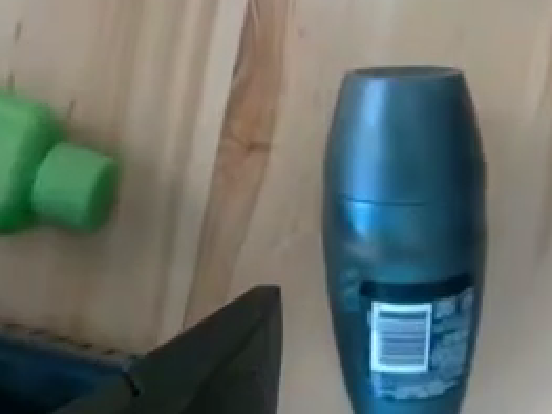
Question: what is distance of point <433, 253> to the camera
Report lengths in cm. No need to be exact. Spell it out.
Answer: seventeen centimetres

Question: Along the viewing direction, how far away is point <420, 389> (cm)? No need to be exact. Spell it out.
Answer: eighteen centimetres

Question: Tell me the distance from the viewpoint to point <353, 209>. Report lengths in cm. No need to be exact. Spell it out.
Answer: seventeen centimetres

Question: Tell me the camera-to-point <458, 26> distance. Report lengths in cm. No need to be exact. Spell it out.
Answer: twenty centimetres

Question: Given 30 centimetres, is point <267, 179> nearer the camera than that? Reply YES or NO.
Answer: YES

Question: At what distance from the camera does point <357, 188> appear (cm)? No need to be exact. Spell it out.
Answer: seventeen centimetres

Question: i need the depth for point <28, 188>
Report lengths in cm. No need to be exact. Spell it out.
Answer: nineteen centimetres

